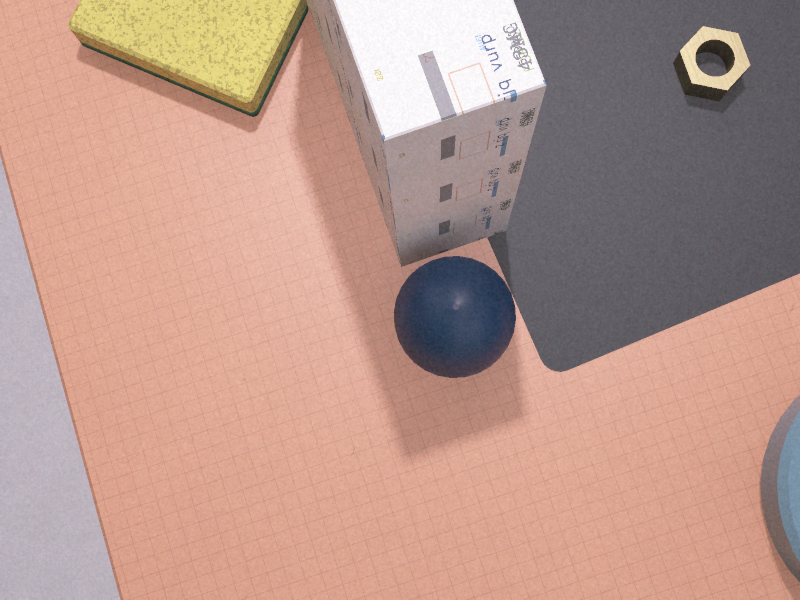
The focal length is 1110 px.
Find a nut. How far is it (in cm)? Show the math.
Pixel: (720, 47)
Endpoints: (684, 93), (738, 34)
Size in pixels = √((738 - 684)² + (93 - 34)²) = 80 px
Actual size ≈ 4.0 cm
Distance from the camera = focal length × actual size / size in pixels = 1110 × 4.0 / 80 = 55.5 cm
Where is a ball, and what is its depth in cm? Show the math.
Pixel: (454, 316)
Endpoints: (394, 317), (515, 317)
Size in pixels = 515 - 394 = 121 px
Actual size ≈ 5.8 cm
Distance from the camera = focal length × actual size / size in pixels = 1110 × 5.8 / 121 = 53.2 cm
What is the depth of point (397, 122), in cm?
37.4
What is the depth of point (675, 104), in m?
0.592
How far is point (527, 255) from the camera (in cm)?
58.1
